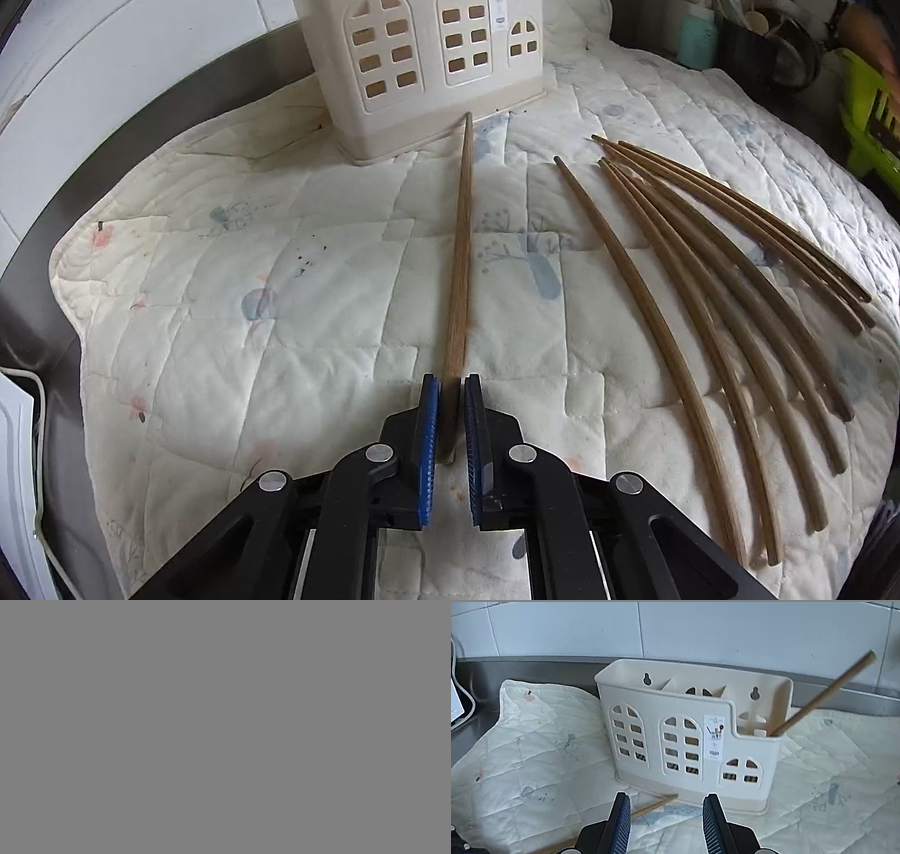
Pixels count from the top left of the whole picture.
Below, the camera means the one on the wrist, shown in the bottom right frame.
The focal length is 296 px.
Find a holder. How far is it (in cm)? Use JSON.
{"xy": [693, 732], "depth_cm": 27.5}
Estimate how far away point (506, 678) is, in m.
0.530
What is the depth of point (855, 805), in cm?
29.6
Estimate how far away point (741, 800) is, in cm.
30.6
